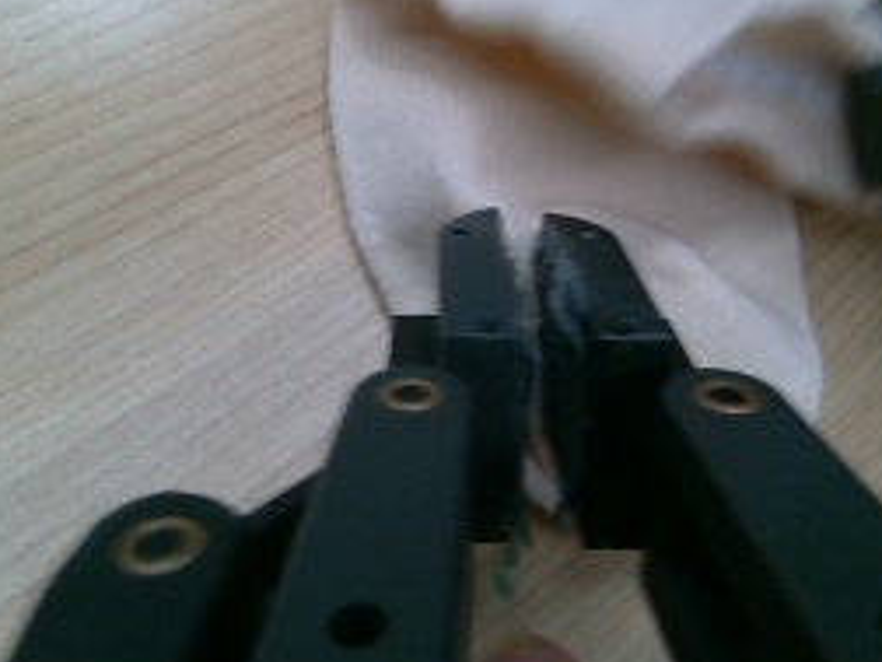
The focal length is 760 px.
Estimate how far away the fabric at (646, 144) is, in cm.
11.9
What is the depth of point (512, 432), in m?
0.078
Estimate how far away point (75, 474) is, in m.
0.096
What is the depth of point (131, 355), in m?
0.104
